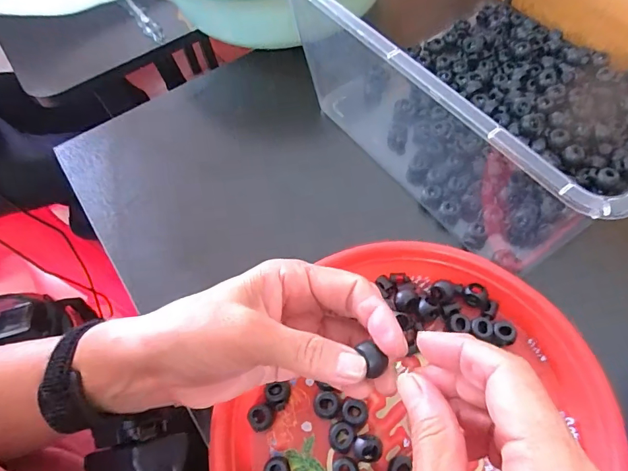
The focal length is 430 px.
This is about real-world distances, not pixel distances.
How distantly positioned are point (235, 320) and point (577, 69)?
401 millimetres

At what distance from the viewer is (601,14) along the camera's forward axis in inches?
16.43

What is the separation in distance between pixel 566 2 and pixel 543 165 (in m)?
0.350

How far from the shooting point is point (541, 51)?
0.420 meters

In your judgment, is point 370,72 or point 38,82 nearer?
point 370,72

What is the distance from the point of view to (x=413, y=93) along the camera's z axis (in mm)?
405

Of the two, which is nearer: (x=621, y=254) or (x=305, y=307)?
(x=305, y=307)

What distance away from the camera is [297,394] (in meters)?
0.297

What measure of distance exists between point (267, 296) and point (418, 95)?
0.270 meters

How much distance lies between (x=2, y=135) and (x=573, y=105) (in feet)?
2.563

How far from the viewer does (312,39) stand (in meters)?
0.460

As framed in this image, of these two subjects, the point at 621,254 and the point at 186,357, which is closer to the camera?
the point at 186,357

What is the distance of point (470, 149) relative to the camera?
1.219 ft

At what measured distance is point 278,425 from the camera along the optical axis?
0.943 feet

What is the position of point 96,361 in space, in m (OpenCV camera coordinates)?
(-0.116, 0.067, 0.238)

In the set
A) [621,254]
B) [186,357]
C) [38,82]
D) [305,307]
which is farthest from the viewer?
[38,82]

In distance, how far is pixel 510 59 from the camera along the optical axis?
42.4cm

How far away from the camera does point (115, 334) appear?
9.10 inches

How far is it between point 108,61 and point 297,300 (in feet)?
1.361

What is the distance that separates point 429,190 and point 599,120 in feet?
0.553

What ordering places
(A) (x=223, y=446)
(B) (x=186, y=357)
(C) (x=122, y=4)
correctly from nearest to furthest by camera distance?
(B) (x=186, y=357) < (A) (x=223, y=446) < (C) (x=122, y=4)

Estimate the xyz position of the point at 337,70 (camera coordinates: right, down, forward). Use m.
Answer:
(0.025, -0.173, 0.457)

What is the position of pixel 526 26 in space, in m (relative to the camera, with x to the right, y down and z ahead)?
(0.222, -0.217, 0.441)
